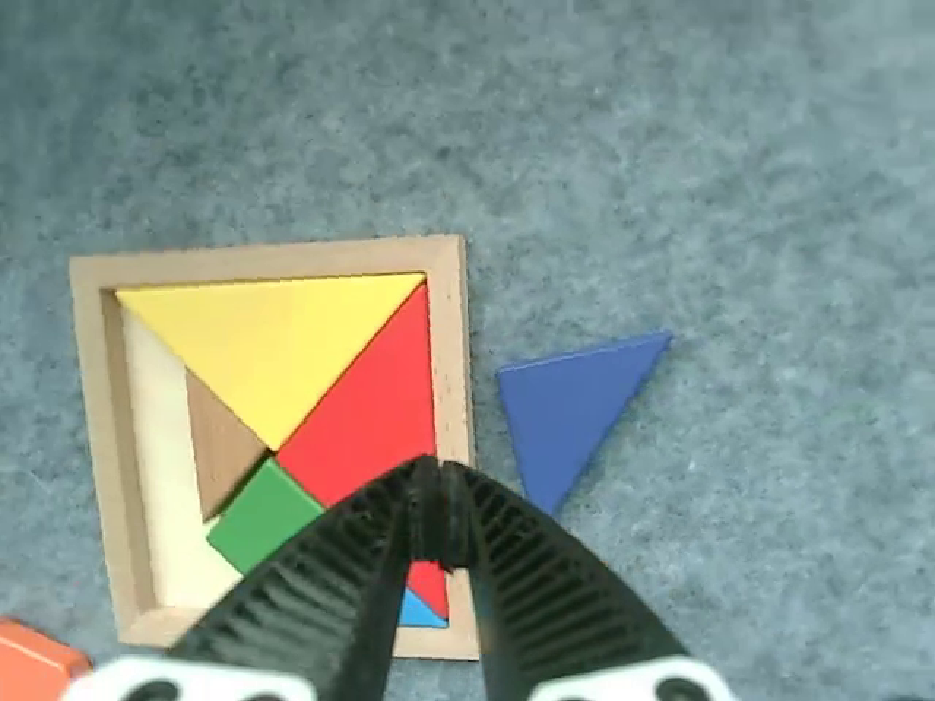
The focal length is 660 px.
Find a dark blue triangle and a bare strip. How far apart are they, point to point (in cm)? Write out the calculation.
Dark blue triangle: at (570, 402), depth ≈ 17.4 cm
Bare strip: at (154, 484), depth ≈ 21.0 cm
Offset across the image ≈ 13.1 cm
Depth offset = 21.0 − 17.4 = 3.6 cm
Total distance = √(offset across the image² + depth offset²) = √(13.1² + 3.6²) = 13.6 cm
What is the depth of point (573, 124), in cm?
17.7
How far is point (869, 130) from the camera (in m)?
0.163
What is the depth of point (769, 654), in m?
0.179
